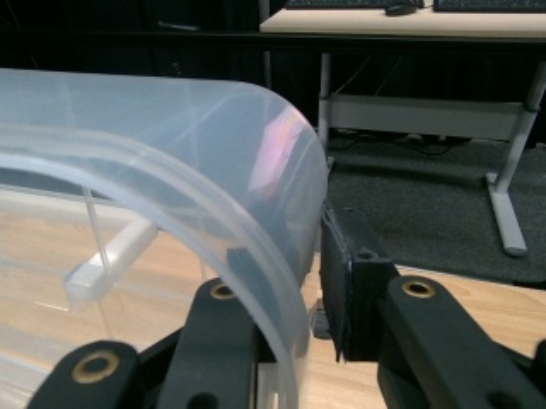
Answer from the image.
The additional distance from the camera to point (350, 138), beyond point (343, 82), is 0.31 m.
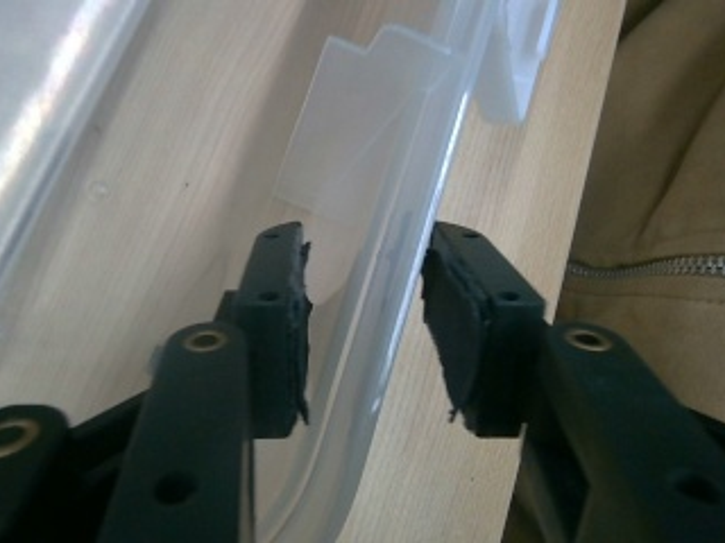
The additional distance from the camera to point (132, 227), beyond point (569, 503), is 0.09 m.
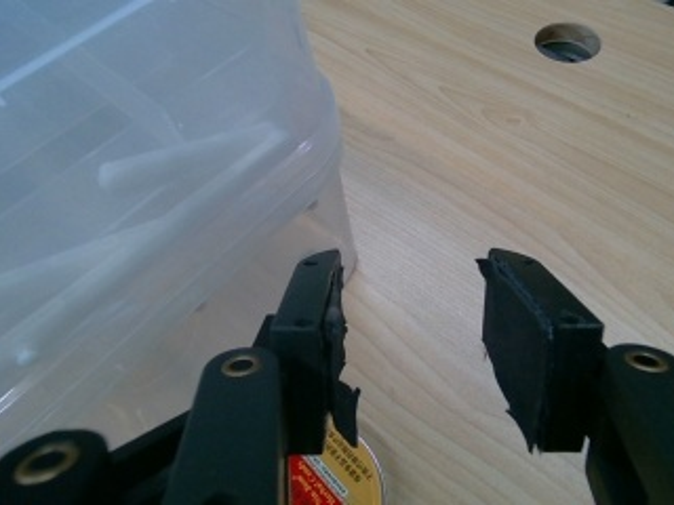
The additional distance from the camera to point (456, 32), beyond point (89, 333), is 0.22 m.
